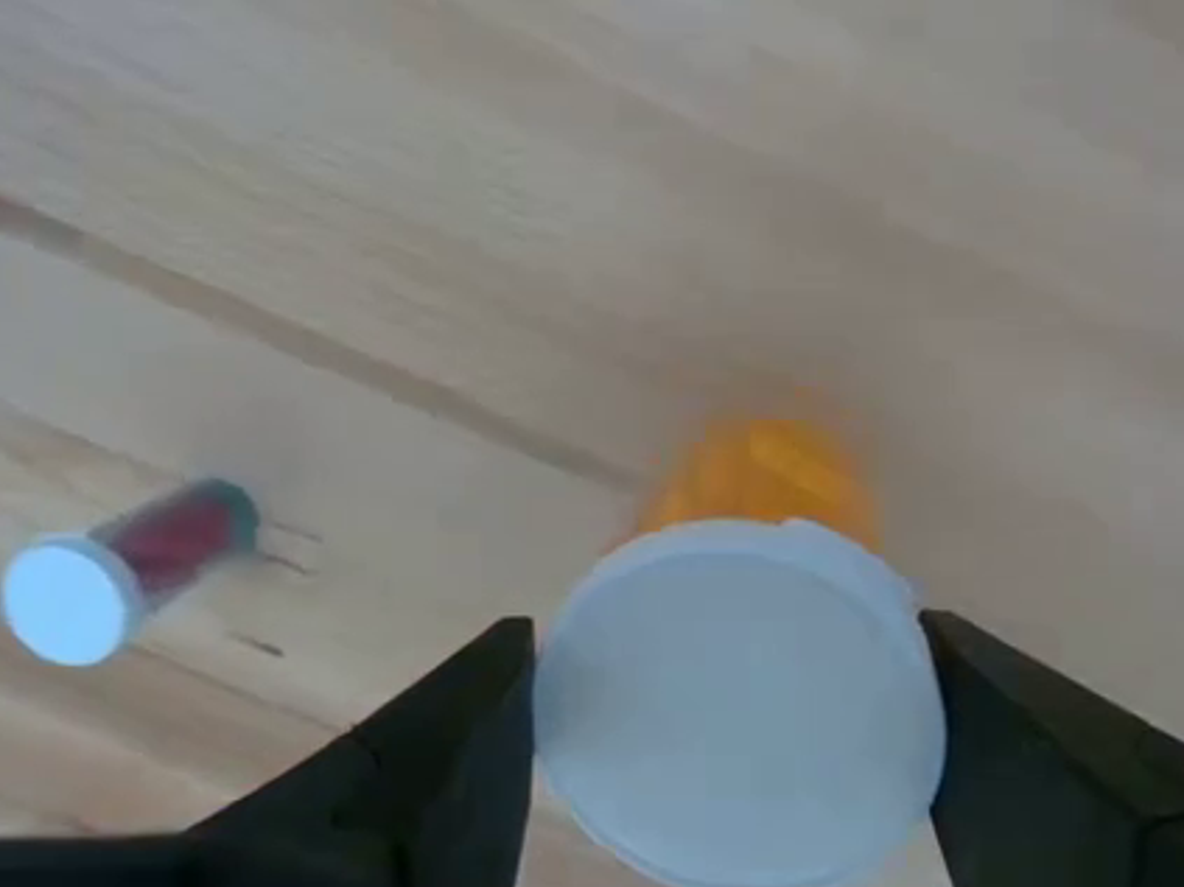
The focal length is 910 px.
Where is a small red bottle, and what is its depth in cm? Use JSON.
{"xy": [127, 566], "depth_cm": 18.8}
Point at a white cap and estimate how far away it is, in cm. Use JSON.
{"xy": [740, 706], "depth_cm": 9.9}
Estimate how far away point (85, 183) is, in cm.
17.6
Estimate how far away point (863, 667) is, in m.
0.095
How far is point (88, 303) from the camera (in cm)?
22.9
